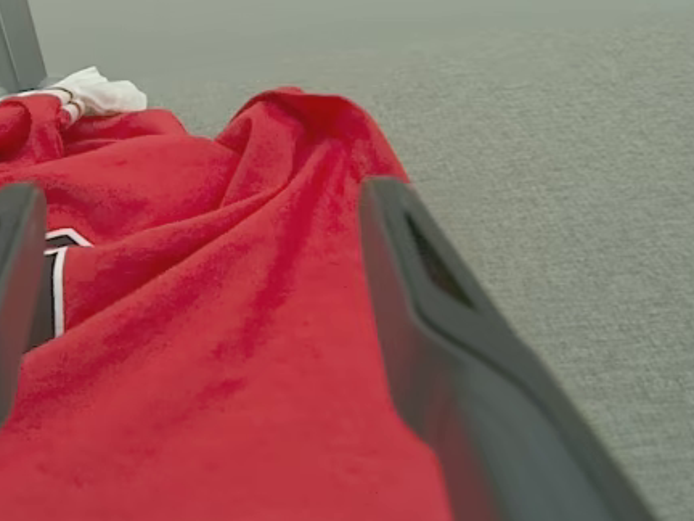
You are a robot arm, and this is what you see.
depth at pixel <691, 195>: 32.4 cm.
3D distance between pixel <457, 319> and pixel <251, 282>: 17.9 cm.
greater camera distance (pixel <493, 340>, pixel <243, 201>): Pixel <243, 201>.
measured depth of pixel <251, 282>: 26.3 cm.
Euclidean pixel <124, 307>–pixel <243, 201>: 5.7 cm.
dist pixel <595, 315> to pixel <691, 195>: 8.1 cm.
range to pixel <457, 319>: 8.9 cm.
